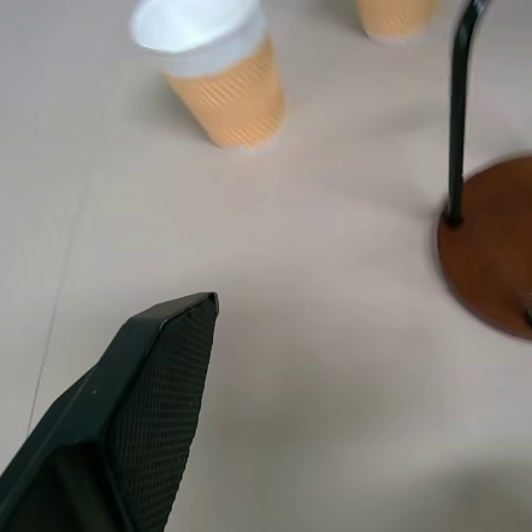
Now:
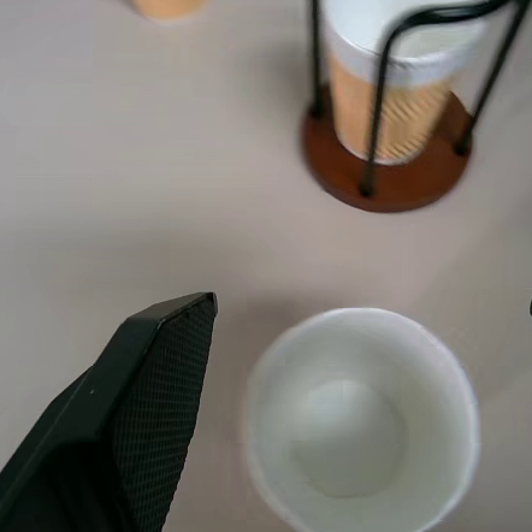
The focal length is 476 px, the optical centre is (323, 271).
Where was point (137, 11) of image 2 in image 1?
[216, 145]
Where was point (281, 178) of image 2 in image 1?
[421, 306]
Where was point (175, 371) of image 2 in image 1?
on the gripper
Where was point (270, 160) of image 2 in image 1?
[402, 286]
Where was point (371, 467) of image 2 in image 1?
out of view
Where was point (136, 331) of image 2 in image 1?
on the gripper
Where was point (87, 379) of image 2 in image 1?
on the gripper
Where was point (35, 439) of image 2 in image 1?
on the gripper
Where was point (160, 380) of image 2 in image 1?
on the gripper
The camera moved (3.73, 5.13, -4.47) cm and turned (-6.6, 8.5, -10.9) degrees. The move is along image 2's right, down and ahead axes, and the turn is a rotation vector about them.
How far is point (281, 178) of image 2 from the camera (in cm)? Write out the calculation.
In image 1: (421, 306)
Lens distortion: small
With the camera's turn undone = (421, 306) rotated by (6.6, -8.5, 10.9) degrees = (346, 262)
Disparity in y = 262 - 178 = 84 px
Pixels from centre = 262 - 271 = -9 px
Depth = (focal length · move down - pixels from centre · move ahead) / disparity = (476 · 5.13 - (-9) · (-4.47)) / 84 = (2441.88 - 40.23) / 84 = 2401.65 / 84 = 28.6 cm
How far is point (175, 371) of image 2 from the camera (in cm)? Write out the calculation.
In image 1: it moves with the camera, so can't triangulate
Estimated depth ≈ 7.9 cm
